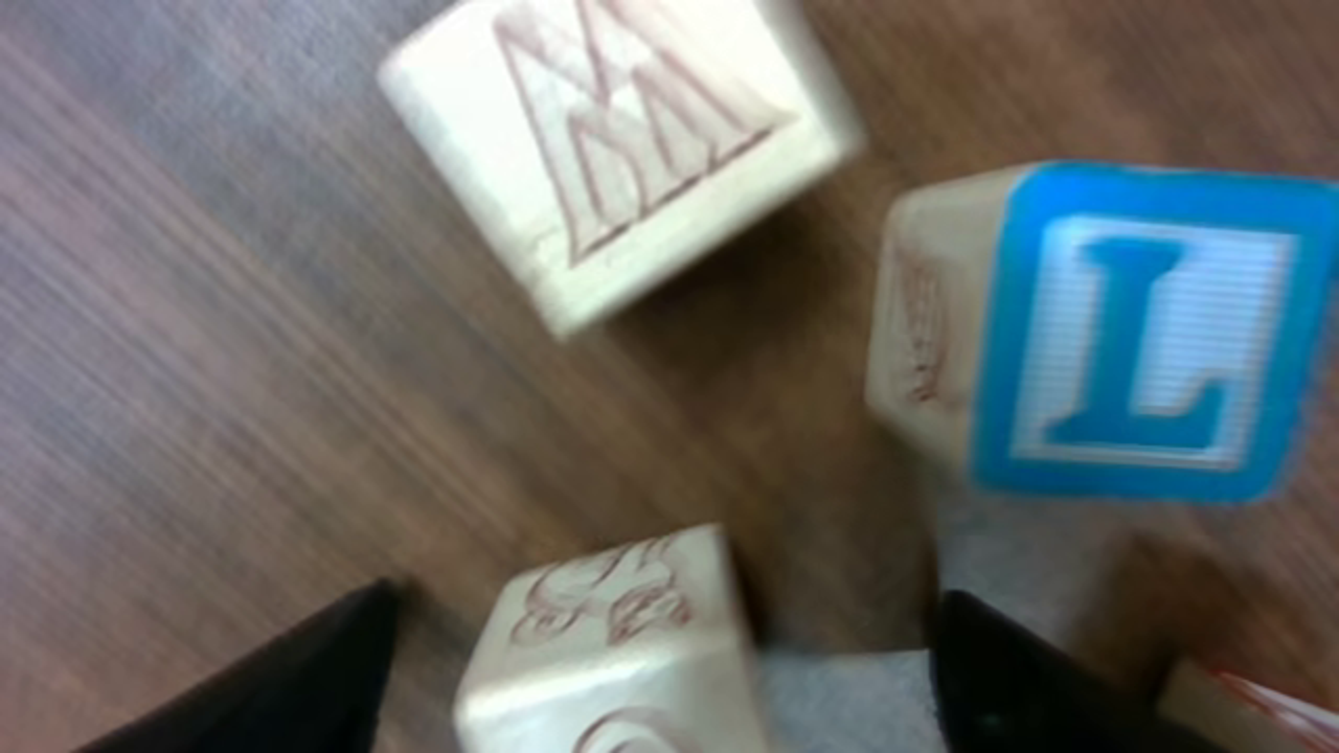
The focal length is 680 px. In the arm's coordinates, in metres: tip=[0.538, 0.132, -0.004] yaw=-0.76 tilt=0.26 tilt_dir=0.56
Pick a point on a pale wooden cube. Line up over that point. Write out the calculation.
Pale wooden cube: at (611, 666)
Going straight down, the gripper lands at: (661, 623)
Gap right in the image ≈ -0.006 m
Gap up in the image ≈ 0.009 m (as if seen from straight overhead; perspective puts the point's pixel below the landing spot)
Image right, in the arm's axes = (cos(yaw), sin(yaw)) = (cos(-0.76), sin(-0.76)) = (0.725, -0.689)
Image up, in the arm's axes = (-sin(yaw), cos(yaw)) = (0.689, 0.725)
Move = gap right × image right + gap up × image up = -0.006 × (0.725, -0.689) + 0.009 × (0.689, 0.725) = (0.002, 0.011) m
Goal = tip + move = (0.538, 0.132) + (0.002, 0.011) = (0.540, 0.143) m
Distance to move = √(0.002² + 0.011²) = 0.011 m
Already lined up (within 0.02 m)? 0.011 < 0.02, so yes
